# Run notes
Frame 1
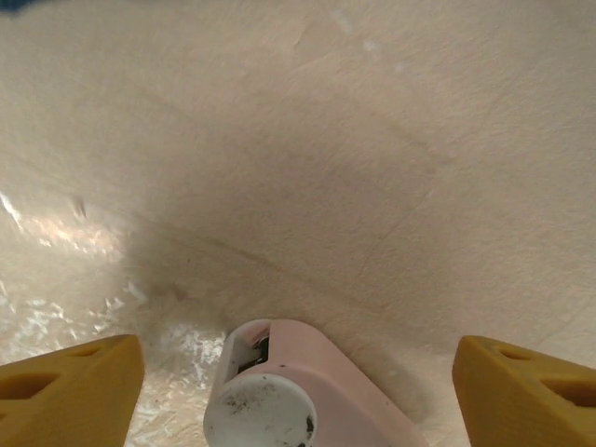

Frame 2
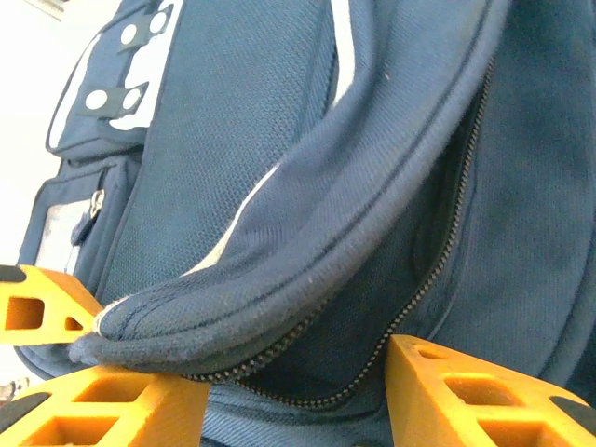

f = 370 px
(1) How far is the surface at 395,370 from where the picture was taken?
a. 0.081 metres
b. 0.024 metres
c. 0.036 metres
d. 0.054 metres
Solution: a
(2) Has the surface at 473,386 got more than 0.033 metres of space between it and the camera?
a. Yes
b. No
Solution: a
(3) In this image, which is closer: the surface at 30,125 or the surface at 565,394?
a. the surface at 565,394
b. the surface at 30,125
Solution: a
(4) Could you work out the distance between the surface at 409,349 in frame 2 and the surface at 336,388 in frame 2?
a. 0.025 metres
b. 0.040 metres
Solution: a
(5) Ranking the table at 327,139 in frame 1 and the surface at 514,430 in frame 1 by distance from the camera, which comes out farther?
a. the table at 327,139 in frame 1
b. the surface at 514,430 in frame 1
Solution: a
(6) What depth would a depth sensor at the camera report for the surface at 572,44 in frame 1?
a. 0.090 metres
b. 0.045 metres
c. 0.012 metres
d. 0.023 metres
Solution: a
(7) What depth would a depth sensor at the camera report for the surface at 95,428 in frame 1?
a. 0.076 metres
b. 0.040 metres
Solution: a
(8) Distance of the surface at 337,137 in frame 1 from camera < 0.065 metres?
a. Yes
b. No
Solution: b
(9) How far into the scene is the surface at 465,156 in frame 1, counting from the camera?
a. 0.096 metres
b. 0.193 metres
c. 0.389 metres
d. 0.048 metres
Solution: a
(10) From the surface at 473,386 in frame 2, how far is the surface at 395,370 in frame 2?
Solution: 0.017 metres
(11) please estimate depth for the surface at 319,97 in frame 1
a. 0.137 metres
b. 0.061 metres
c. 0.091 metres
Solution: c
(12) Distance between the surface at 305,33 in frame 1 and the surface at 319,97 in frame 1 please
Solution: 0.015 metres
